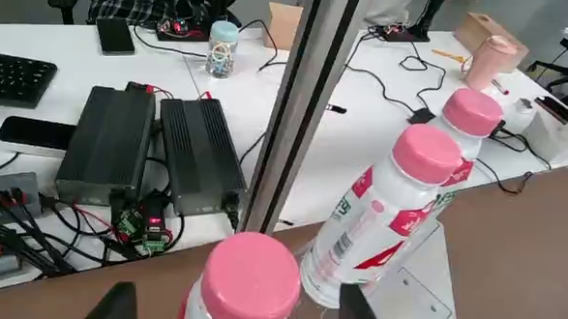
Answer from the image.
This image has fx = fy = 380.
[request] How should I move — left/right, up/down — so the gripper aims at the bottle at [390, 200] (m)? Just the number. Use signs: + is right and down.
[reply] 0.095, -0.017
[request] After going 0.2 meters forward, am I still short of the bottle at [390, 200]? (yes/no)
[reply] No
